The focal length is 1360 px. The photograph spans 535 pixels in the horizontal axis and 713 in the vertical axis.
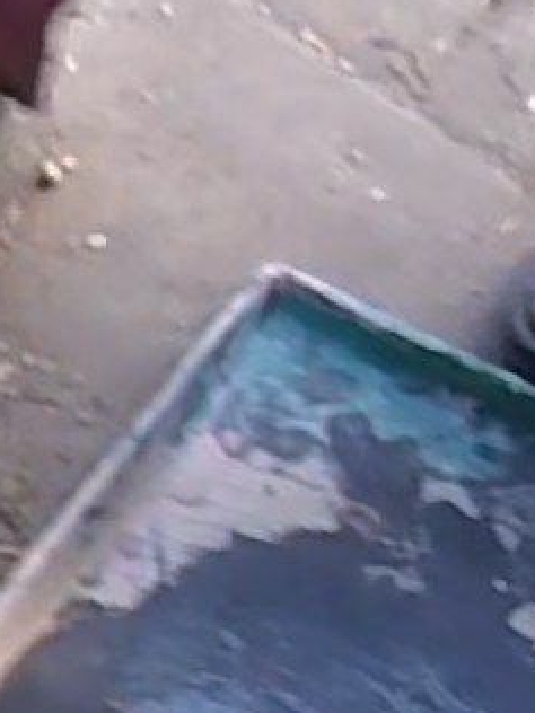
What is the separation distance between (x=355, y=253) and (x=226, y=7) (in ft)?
0.648

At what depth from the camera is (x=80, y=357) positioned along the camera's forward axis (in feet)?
2.408

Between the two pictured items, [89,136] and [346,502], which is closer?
[346,502]

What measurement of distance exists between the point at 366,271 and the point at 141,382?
139mm

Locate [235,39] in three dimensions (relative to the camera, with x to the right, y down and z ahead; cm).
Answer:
(-1.9, -19.2, 85.0)

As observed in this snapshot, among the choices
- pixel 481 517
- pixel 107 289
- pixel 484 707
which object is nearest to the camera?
pixel 484 707

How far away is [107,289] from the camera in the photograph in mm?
757

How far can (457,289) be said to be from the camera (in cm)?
75.2

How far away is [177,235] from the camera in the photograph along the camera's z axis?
0.773 m

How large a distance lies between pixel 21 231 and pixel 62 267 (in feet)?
0.105

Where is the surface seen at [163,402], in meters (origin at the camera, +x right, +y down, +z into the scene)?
(-0.049, 0.022, 0.642)

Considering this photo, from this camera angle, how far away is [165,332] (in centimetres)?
74.6

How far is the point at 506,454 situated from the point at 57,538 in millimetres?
229

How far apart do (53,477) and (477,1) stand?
0.413 metres

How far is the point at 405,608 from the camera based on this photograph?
628 millimetres

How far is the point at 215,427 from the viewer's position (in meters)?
0.675

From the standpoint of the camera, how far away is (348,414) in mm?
687

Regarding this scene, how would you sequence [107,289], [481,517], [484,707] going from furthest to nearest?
[107,289] → [481,517] → [484,707]

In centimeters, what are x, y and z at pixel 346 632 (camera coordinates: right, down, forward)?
(3.6, 12.8, 61.9)

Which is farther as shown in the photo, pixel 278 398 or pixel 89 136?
pixel 89 136

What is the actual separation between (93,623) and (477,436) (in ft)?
0.701

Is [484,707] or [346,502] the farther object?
[346,502]

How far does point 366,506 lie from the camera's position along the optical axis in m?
0.658
